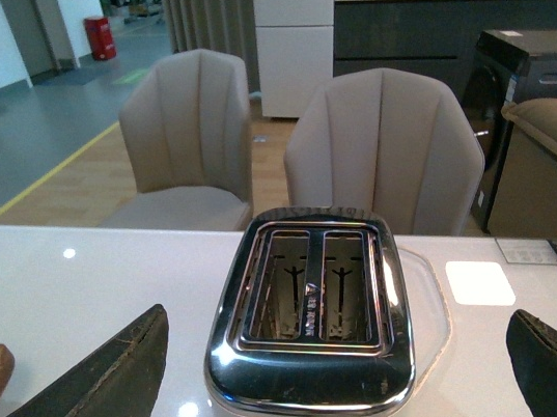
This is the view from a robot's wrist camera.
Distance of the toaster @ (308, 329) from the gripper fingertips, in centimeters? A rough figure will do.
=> 22
